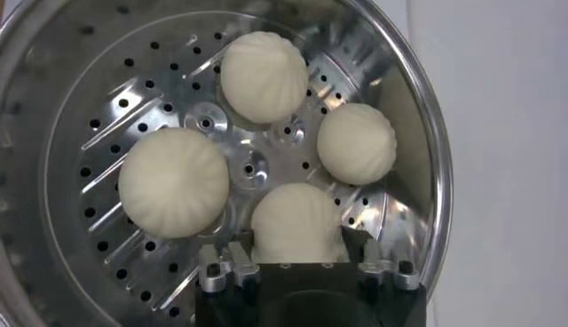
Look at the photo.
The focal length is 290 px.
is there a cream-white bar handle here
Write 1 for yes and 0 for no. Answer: 0
Please estimate how far the perforated tray located at x=115, y=107 lies from the point at x=489, y=158. Use m. Leave out the unit. Answer: 0.477
